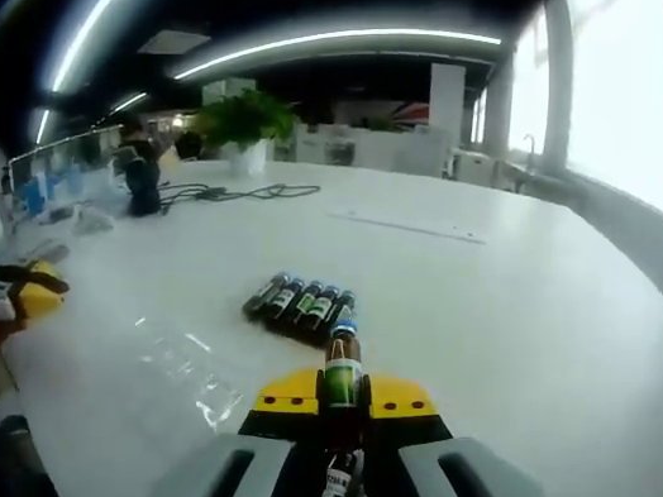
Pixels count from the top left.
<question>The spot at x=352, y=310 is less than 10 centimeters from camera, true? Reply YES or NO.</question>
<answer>NO</answer>
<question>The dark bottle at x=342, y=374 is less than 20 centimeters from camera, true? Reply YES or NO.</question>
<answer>YES</answer>
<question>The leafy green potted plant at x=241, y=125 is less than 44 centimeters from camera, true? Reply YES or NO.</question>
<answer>NO</answer>
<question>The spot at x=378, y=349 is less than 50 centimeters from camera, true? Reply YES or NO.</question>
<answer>YES</answer>
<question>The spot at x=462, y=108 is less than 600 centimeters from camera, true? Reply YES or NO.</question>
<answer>YES</answer>
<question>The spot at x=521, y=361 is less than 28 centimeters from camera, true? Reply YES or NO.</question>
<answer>YES</answer>
